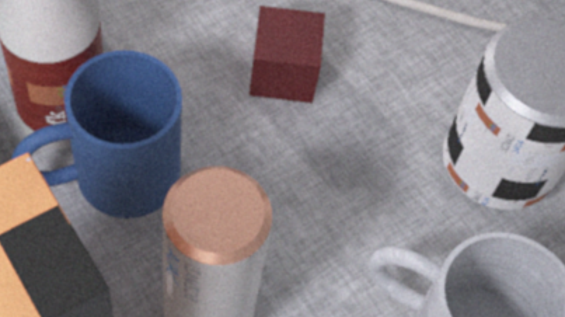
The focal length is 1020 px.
measured distance the mug at (119, 115) to the can at (213, 255) (cm) = 19.3
camera depth of the bottle at (44, 24) (cm) = 54.1
farther one between the cube at (286, 54) and the can at (213, 255) = cube
est. distance the spot at pixel (170, 236) to the bottle at (44, 24) (cm) = 14.6
